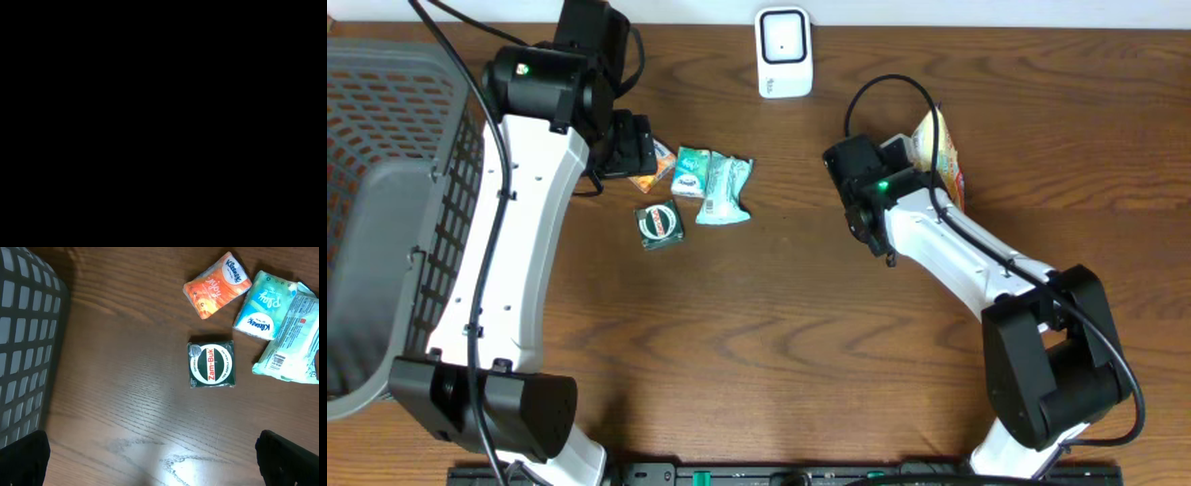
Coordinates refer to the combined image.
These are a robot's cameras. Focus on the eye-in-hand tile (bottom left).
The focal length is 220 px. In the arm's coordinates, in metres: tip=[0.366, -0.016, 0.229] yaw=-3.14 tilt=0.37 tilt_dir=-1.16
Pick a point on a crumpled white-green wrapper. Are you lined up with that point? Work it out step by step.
Crumpled white-green wrapper: pixel (302, 337)
Going straight down, the gripper lands at: (174, 370)
Gap right in the image ≈ 0.156 m
Gap up in the image ≈ 0.051 m
Image right, in the arm's axes = (cos(yaw), sin(yaw)) = (cos(-3.14), sin(-3.14)) = (-1.000, -0.002)
Image up, in the arm's axes = (-sin(yaw), cos(yaw)) = (0.002, -1.000)
Move = gap right * image right + gap up * image up = 0.156 * (-1.000, -0.002) + 0.051 * (0.002, -1.000) = (-0.156, -0.051) m
New position = tip + move = (0.366, -0.016) + (-0.156, -0.051) = (0.210, -0.067) m
Length of the move = sqrt((-0.156)^2 + (-0.051)^2) = 0.164 m
Lined up (within 0.02 m)? 0.164 >= 0.02, so no
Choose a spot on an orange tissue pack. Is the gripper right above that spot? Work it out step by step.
Orange tissue pack: pixel (217, 285)
Going straight down, the gripper lands at: (174, 370)
Gap right in the image ≈ 0.053 m
Gap up in the image ≈ 0.114 m
Image right, in the arm's axes = (cos(yaw), sin(yaw)) = (cos(-3.14), sin(-3.14)) = (-1.000, -0.002)
Image up, in the arm's axes = (-sin(yaw), cos(yaw)) = (0.002, -1.000)
Move = gap right * image right + gap up * image up = 0.053 * (-1.000, -0.002) + 0.114 * (0.002, -1.000) = (-0.053, -0.114) m
New position = tip + move = (0.366, -0.016) + (-0.053, -0.114) = (0.313, -0.130) m
Length of the move = sqrt((-0.053)^2 + (-0.114)^2) = 0.126 m
Lined up (within 0.02 m)? 0.126 >= 0.02, so no
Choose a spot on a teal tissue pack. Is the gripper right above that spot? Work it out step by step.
Teal tissue pack: pixel (265, 303)
Going straight down, the gripper lands at: (174, 370)
Gap right in the image ≈ 0.113 m
Gap up in the image ≈ 0.093 m
Image right, in the arm's axes = (cos(yaw), sin(yaw)) = (cos(-3.14), sin(-3.14)) = (-1.000, -0.002)
Image up, in the arm's axes = (-sin(yaw), cos(yaw)) = (0.002, -1.000)
Move = gap right * image right + gap up * image up = 0.113 * (-1.000, -0.002) + 0.093 * (0.002, -1.000) = (-0.113, -0.093) m
New position = tip + move = (0.366, -0.016) + (-0.113, -0.093) = (0.253, -0.109) m
Length of the move = sqrt((-0.113)^2 + (-0.093)^2) = 0.146 m
Lined up (within 0.02 m)? 0.146 >= 0.02, so no
